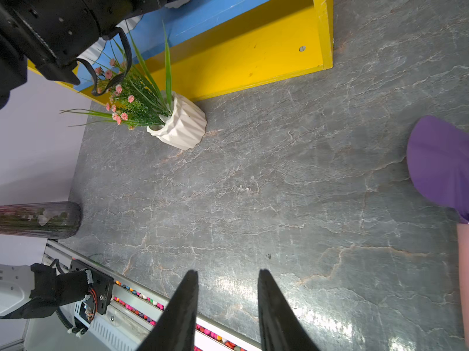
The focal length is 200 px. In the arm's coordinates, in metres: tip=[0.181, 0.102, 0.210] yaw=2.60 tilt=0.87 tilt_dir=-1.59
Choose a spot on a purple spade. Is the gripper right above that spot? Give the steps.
Purple spade: at (451, 163)
Spot straight below the gripper: (303, 248)
Gap right in the image ≈ 0.148 m
Gap up in the image ≈ 0.083 m
Image right, in the arm's axes = (cos(yaw), sin(yaw)) = (cos(2.60), sin(2.60)) = (-0.857, 0.516)
Image up, in the arm's axes = (-sin(yaw), cos(yaw)) = (-0.516, -0.857)
Move = gap right × image right + gap up × image up = 0.148 × (-0.857, 0.516) + 0.083 × (-0.516, -0.857) = (-0.170, 0.005) m
Target = tip + move = (0.181, 0.102) + (-0.170, 0.005) = (0.011, 0.107) m
Distance to move = √((-0.170)² + 0.005²) = 0.170 m
Lined up (within 0.02 m)? 0.170 ≥ 0.02, so no
